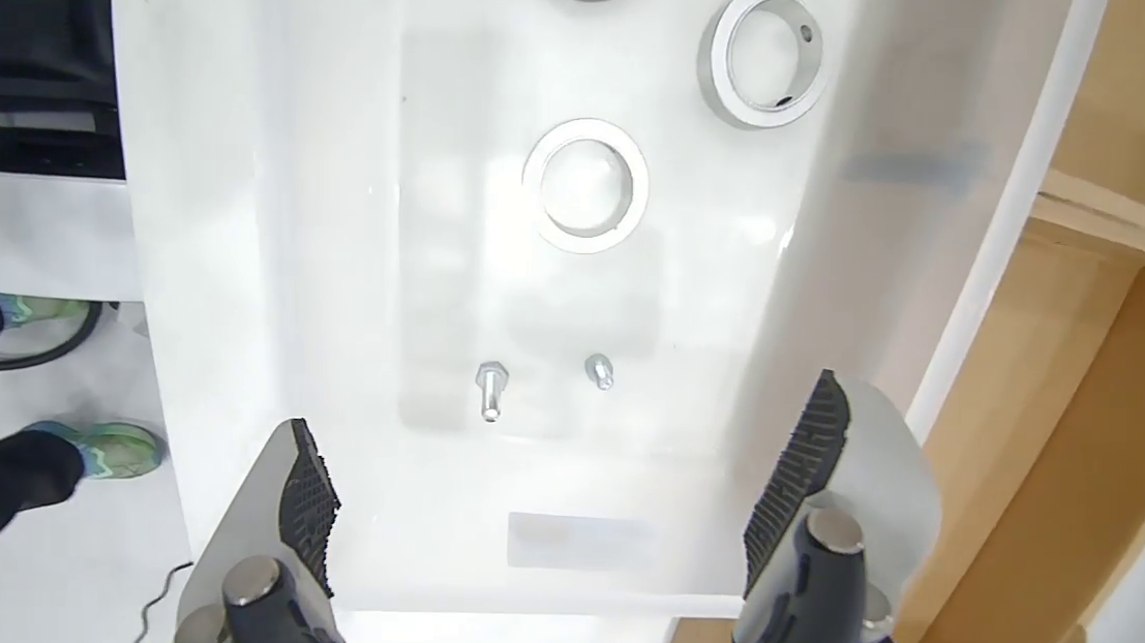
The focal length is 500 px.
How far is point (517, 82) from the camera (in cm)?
18.7
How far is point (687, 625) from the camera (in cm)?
30.9
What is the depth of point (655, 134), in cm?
19.9
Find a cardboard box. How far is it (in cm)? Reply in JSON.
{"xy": [1103, 362], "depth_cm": 26.3}
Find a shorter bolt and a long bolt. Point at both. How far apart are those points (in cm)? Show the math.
Shorter bolt: pixel (599, 372), depth ≈ 22.5 cm
Long bolt: pixel (489, 389), depth ≈ 22.6 cm
Offset in the image plane ≈ 5.0 cm
Depth offset = 22.6 − 22.5 = 0.1 cm
Straight-line distance = √(offset in the image plane² + depth offset²) = √(5.0² + 0.1²) = 5.0 cm
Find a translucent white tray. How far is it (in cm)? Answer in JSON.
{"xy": [348, 274], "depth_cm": 21.0}
